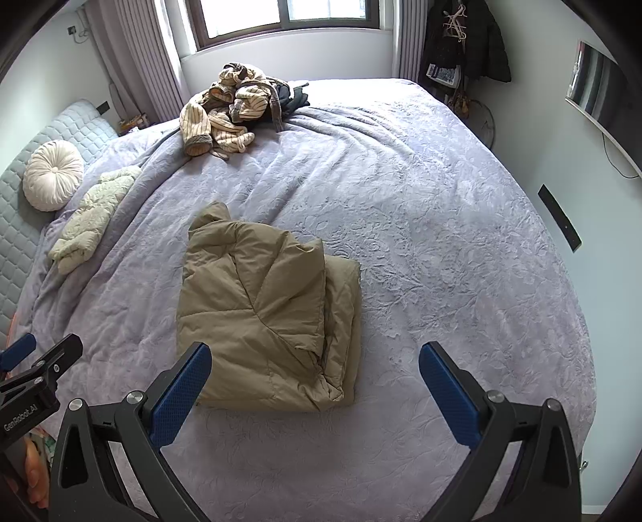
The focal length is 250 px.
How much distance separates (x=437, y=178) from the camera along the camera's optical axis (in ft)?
1.912

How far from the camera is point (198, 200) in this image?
2.105ft

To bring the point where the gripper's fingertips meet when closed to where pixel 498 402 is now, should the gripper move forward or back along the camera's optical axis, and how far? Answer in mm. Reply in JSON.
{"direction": "back", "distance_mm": 69}

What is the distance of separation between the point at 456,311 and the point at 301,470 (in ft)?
1.161

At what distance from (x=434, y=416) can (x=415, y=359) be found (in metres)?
0.099

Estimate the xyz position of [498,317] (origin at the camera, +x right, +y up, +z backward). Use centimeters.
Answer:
(34.8, -8.2, -36.2)

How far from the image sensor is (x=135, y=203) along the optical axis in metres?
0.641

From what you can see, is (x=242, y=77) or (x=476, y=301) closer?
(x=476, y=301)

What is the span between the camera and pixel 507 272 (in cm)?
41.0

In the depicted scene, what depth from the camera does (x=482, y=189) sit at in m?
0.540

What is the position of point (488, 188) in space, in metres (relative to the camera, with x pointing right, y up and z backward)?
(0.491, 0.236, -0.536)

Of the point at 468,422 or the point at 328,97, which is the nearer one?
the point at 468,422

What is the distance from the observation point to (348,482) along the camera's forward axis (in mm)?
246

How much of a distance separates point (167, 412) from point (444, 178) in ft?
2.393

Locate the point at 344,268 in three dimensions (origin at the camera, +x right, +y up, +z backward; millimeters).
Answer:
(48, 8, -378)

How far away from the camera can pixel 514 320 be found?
1.141ft

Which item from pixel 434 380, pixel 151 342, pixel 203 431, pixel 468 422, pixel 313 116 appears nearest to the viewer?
pixel 468 422

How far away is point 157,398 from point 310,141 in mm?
801

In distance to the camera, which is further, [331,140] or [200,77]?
[200,77]

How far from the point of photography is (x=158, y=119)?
1437 millimetres

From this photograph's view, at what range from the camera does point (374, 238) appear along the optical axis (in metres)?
0.469

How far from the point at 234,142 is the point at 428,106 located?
83.7cm

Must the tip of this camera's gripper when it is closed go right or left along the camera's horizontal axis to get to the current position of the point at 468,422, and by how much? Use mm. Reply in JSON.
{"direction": "right", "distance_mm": 53}

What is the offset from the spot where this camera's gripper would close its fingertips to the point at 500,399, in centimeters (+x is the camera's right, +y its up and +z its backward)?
(6.6, -0.9, 6.8)

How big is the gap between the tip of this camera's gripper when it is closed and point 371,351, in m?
0.255

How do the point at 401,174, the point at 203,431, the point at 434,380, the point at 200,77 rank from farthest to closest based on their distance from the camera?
1. the point at 200,77
2. the point at 401,174
3. the point at 203,431
4. the point at 434,380

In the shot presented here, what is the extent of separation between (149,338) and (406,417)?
0.512 meters
